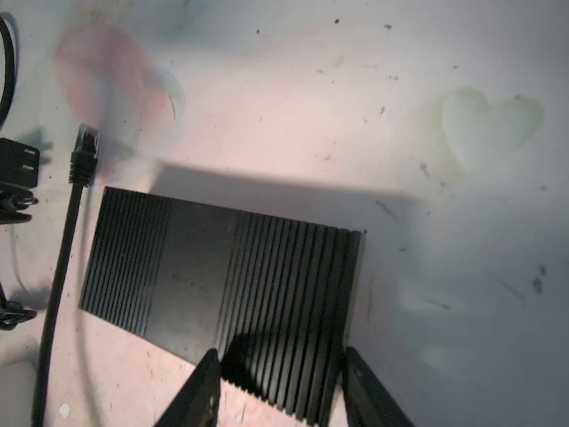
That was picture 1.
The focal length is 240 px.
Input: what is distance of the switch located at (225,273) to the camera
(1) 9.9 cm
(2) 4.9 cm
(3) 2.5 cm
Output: 1
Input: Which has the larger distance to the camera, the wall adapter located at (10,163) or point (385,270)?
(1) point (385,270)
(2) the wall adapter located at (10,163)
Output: 2
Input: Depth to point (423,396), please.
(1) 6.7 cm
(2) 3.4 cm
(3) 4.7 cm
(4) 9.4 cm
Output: 4
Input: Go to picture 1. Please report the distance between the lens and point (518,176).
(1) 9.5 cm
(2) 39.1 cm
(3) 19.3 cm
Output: 1
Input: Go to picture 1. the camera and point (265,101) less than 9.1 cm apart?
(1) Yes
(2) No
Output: 2
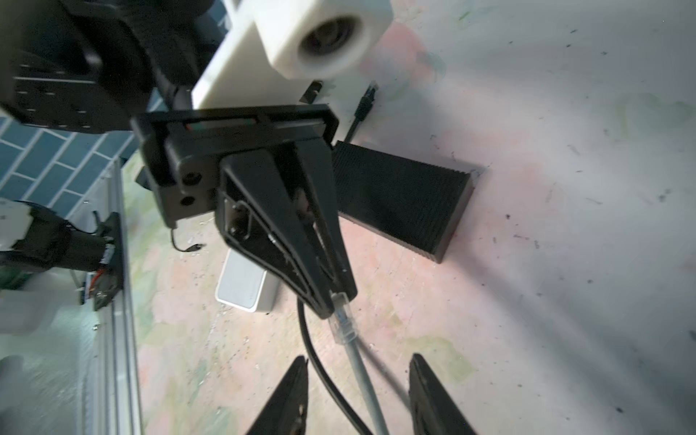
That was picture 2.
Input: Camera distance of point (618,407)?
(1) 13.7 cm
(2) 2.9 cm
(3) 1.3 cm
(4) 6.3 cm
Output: 1
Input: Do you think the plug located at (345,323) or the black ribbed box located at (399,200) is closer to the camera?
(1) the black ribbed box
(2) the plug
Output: 2
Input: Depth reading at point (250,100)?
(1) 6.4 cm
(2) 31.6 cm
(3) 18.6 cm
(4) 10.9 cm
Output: 4
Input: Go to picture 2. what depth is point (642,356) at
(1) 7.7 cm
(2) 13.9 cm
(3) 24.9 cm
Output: 2
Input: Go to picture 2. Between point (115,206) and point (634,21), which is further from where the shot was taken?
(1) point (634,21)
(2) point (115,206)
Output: 2
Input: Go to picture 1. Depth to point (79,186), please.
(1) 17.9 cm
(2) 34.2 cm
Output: 1
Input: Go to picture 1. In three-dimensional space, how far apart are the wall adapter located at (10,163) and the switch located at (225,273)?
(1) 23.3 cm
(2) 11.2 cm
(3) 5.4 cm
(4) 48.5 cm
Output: 1
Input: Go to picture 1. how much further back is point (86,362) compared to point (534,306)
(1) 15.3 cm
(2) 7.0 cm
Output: 2
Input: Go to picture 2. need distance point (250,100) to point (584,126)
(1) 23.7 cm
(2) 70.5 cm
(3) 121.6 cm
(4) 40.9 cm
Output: 1
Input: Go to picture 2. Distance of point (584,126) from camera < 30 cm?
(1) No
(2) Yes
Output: 2
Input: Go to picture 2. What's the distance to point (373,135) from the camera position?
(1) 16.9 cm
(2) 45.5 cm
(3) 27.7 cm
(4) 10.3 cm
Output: 3
